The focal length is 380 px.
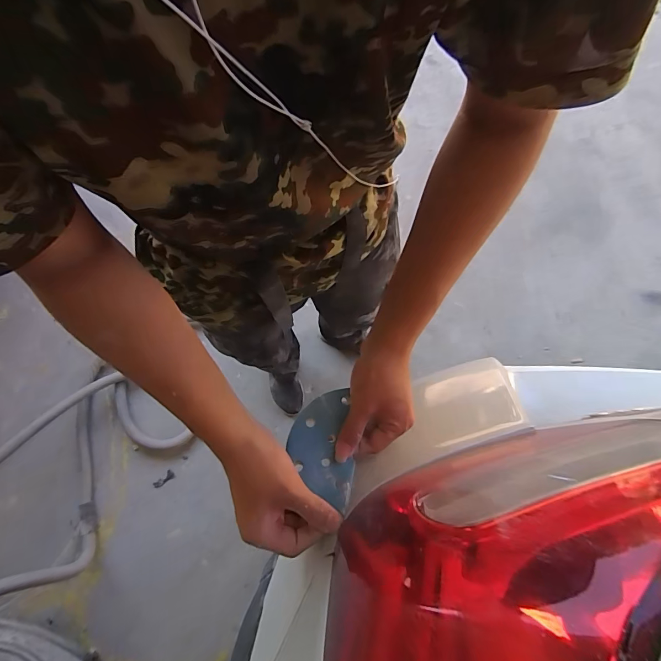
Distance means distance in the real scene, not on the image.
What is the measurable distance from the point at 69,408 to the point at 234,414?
1060mm

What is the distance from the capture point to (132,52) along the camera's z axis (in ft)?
0.568

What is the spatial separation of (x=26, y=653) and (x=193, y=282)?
1.057m

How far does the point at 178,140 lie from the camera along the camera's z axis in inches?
8.85

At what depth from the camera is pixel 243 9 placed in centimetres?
19.2

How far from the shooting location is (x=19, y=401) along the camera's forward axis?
1.146 meters

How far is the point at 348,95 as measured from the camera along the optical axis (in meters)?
0.263

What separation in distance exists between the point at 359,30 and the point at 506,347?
1.317 m

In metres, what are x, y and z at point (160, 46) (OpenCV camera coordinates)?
(-0.082, -0.136, 0.175)

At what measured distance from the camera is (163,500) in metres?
1.095

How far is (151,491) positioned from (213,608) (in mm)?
358

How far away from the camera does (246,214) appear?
312 mm

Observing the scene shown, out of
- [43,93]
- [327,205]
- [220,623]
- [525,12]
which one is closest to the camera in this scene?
[43,93]

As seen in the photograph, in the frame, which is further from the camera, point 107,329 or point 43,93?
point 107,329

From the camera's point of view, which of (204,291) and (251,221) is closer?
(251,221)

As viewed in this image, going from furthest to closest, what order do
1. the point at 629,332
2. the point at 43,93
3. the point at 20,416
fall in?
the point at 629,332 > the point at 20,416 > the point at 43,93

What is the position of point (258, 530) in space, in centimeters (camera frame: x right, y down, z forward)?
(-6.3, 17.5, 33.0)

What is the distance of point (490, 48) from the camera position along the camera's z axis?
25.8 centimetres

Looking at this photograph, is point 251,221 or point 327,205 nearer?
point 251,221

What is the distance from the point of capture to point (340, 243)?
1.541 ft

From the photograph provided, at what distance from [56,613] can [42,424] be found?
0.497 meters

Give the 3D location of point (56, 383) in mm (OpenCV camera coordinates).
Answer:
(-875, 169, 1174)

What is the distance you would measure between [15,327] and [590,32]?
5.225ft
